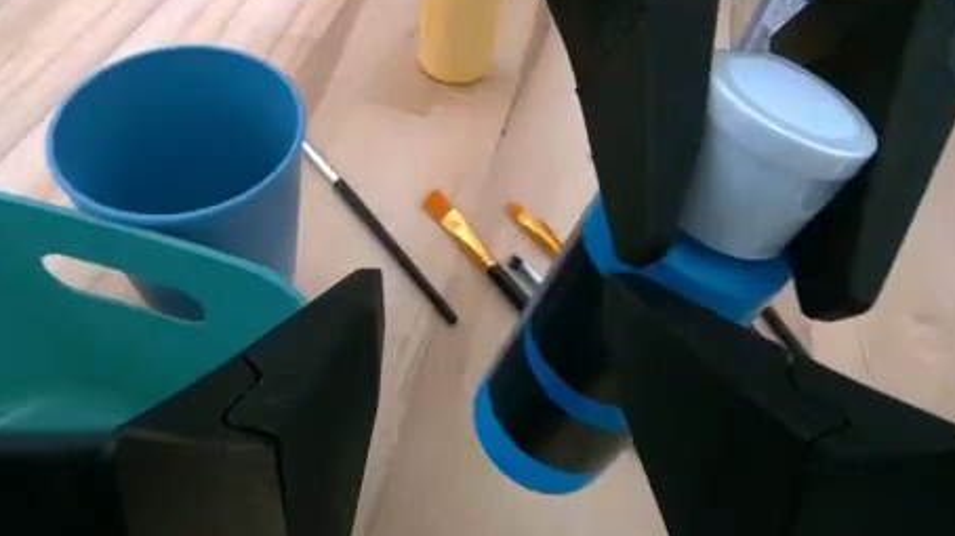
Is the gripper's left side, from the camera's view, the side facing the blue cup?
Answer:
yes
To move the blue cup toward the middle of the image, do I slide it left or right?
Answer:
right
